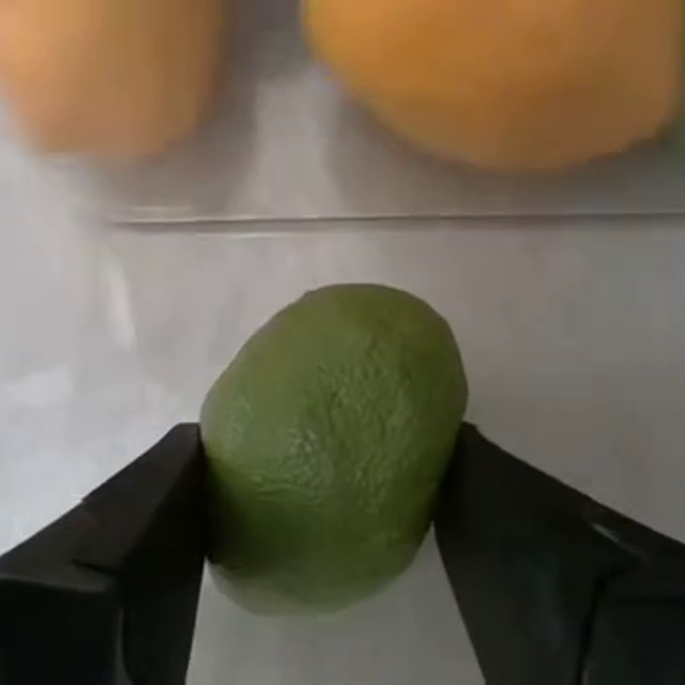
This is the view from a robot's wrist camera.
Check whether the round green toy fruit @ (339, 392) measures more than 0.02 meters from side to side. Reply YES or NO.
YES
